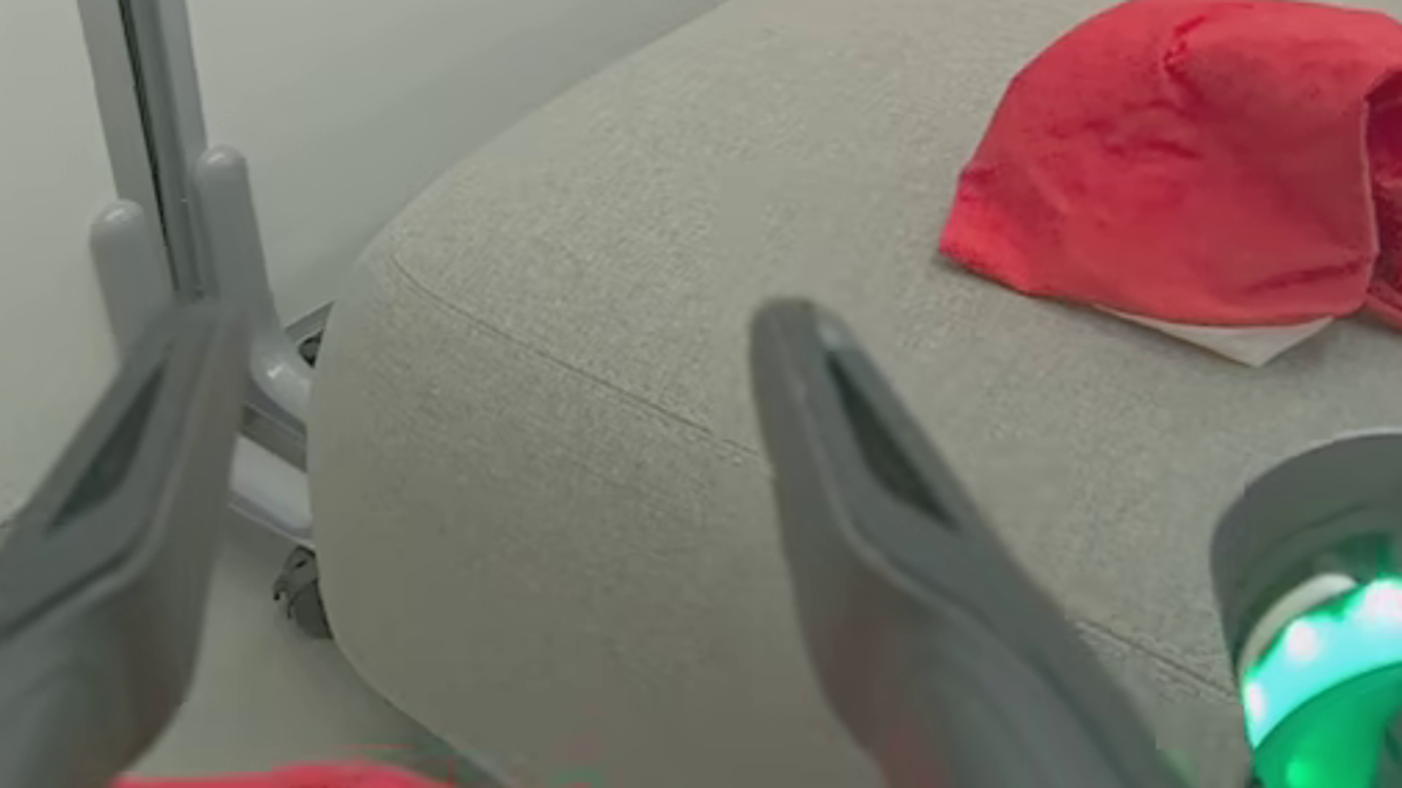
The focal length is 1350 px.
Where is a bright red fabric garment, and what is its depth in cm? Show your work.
Location: (1242, 170)
Edges: (1238, 325), (1274, 1)
Span in pixels = √((1274 - 1238)² + (325 - 1)²) = 326 px
Real span ≈ 10.7 cm
Distance = focal length · real span / span in pixels = 1350 · 10.7 / 326 = 44.3 cm
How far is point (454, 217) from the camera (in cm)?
59.5
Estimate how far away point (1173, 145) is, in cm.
45.8
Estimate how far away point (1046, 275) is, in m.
0.478
